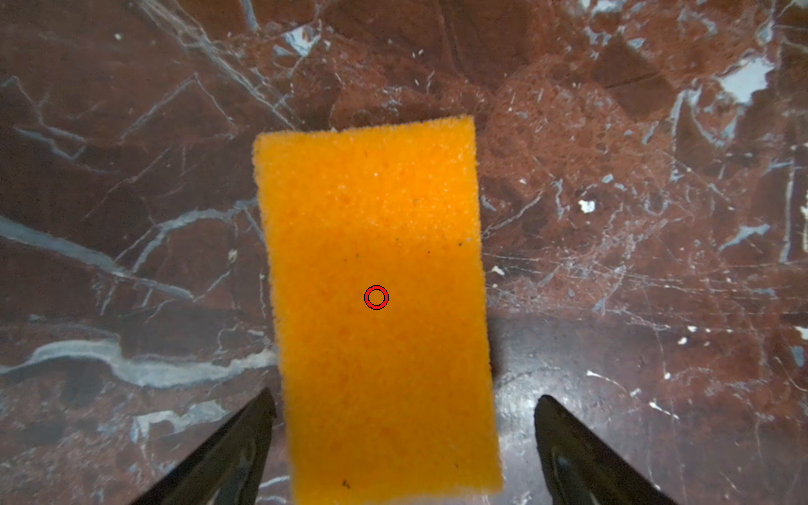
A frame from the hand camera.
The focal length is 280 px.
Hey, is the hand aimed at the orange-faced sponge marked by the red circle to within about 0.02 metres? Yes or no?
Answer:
no
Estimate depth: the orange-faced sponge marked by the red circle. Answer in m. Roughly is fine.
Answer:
roughly 0.09 metres
